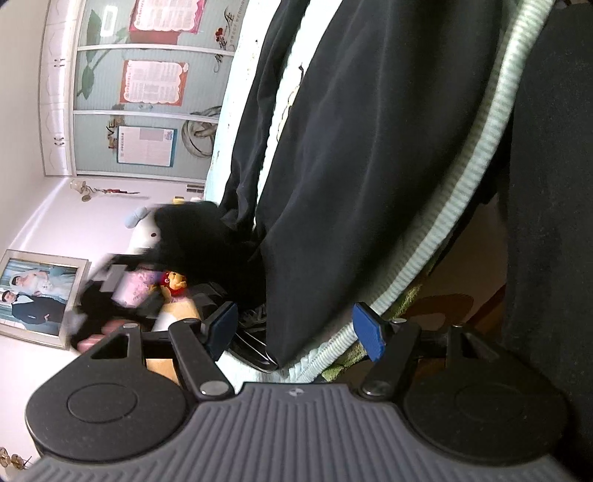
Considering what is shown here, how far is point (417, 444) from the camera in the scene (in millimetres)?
39

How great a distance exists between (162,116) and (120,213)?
3.133 ft

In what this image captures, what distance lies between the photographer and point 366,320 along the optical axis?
111 mm

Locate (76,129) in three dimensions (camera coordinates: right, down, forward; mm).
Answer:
(-2166, -1105, 1850)

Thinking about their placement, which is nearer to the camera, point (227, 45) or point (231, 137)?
point (231, 137)

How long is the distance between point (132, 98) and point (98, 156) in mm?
704

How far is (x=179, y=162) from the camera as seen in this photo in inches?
97.35

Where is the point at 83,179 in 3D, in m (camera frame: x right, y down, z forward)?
(-2.192, -0.647, 2.120)

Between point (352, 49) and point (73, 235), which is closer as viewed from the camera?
point (352, 49)

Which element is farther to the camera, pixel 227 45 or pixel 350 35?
pixel 227 45

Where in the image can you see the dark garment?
(370, 141)

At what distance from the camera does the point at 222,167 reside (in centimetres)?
100.3

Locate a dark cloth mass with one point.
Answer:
[549, 223]

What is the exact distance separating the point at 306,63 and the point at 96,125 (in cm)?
270.1

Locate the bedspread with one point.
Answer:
(463, 207)

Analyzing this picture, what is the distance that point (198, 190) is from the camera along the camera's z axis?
256.9 cm

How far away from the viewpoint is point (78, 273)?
1.45 m

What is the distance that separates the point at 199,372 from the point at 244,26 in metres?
1.46

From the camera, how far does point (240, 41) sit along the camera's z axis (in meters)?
1.07

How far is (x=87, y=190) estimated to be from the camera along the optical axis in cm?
197.9
